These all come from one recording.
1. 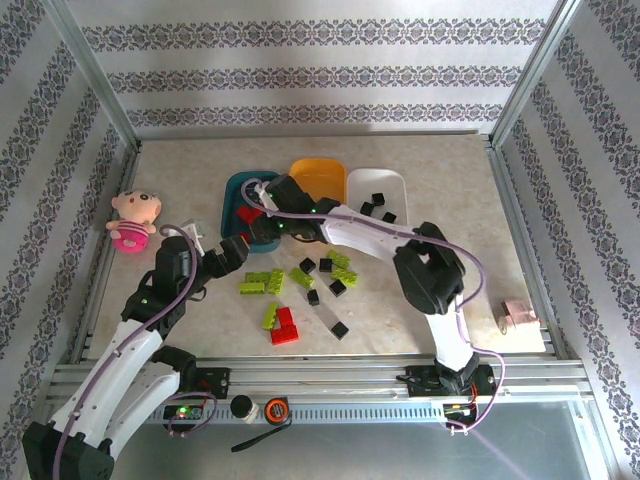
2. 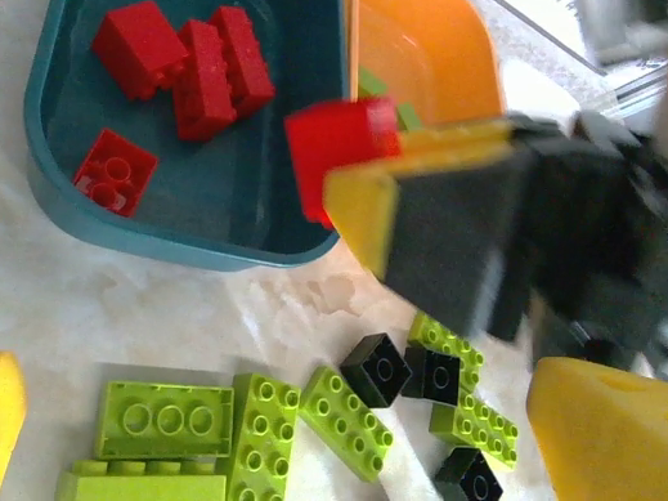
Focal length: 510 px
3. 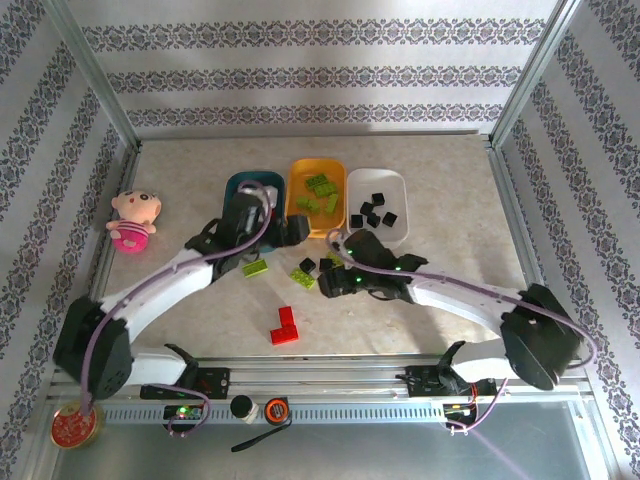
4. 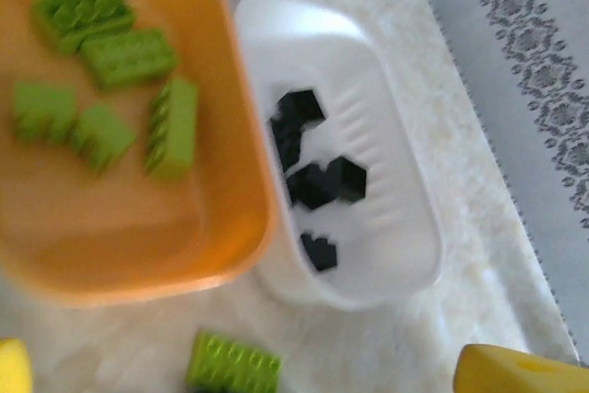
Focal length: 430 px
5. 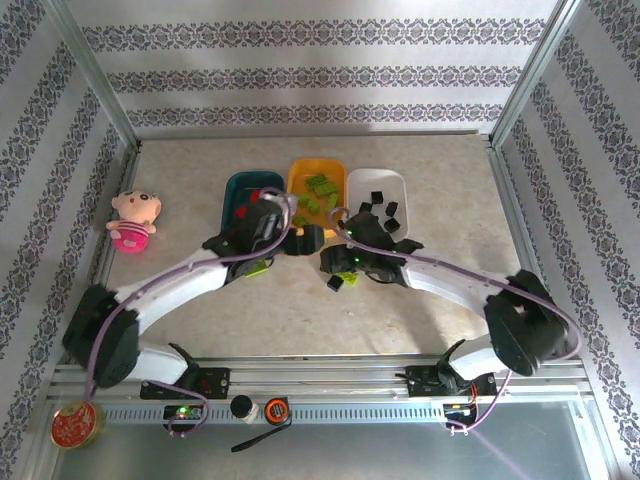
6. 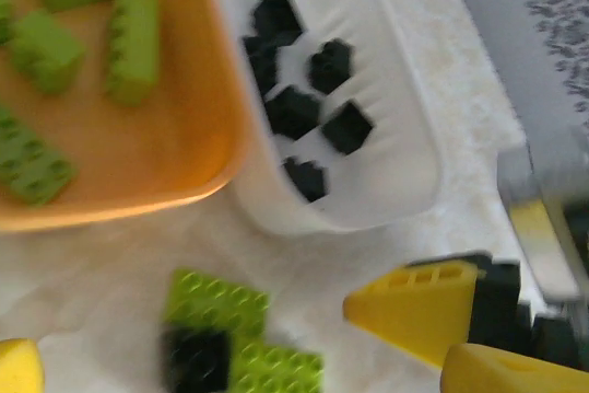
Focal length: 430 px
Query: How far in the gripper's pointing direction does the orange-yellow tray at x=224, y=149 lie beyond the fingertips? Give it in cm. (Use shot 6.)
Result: Approx. 15.4 centimetres
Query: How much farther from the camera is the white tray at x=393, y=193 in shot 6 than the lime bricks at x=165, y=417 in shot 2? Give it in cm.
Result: 10.7 centimetres
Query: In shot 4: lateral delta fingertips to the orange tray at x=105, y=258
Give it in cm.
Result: Left by 8.3 centimetres
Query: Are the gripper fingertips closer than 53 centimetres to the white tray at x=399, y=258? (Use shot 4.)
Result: Yep
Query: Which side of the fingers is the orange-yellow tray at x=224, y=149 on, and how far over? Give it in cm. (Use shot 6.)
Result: Left by 1.0 centimetres
